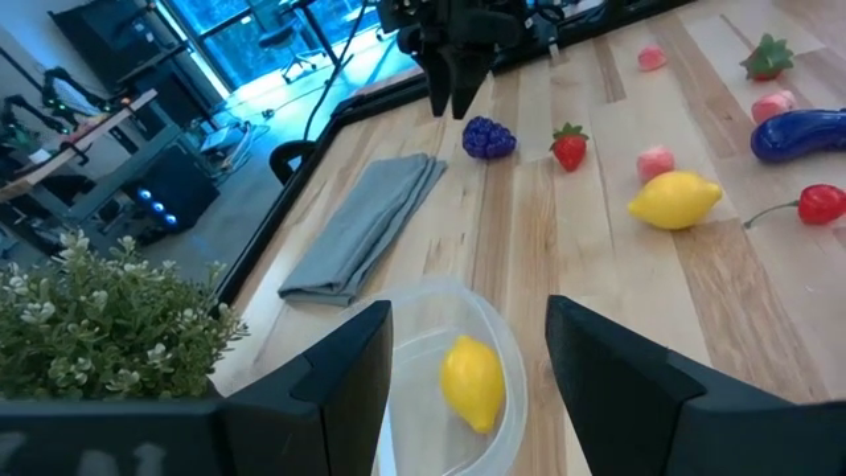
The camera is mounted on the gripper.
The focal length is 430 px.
- Hey, quick one: is the yellow fruit at 471,368 or the red strawberry at 569,147 farther from the gripper's fingertips?
A. the yellow fruit
B. the red strawberry
- B.
- Toward the red strawberry at 569,147: must the container at 430,443 shift left or right in the frame?
A. left
B. right
- B.
- If the grey-blue cloth at 333,270 were slid to the red strawberry at 569,147, which way would it move in the image, down or up?
A. up
B. down
- A.
- Looking at the picture, is the grey-blue cloth at 333,270 to the right or to the left of the fingertips?
A. left
B. right
- A.
- When the yellow fruit at 471,368 is the comparison point, does the grey-blue cloth at 333,270 sit farther from the camera or closer to it?
A. farther
B. closer
- A.
- to bring the grey-blue cloth at 333,270 to the container at 430,443, closer to camera or farther from camera?
A. closer
B. farther
- A.
- In the image, is the container at 430,443 up or down from the red strawberry at 569,147?
A. up
B. down
- B.
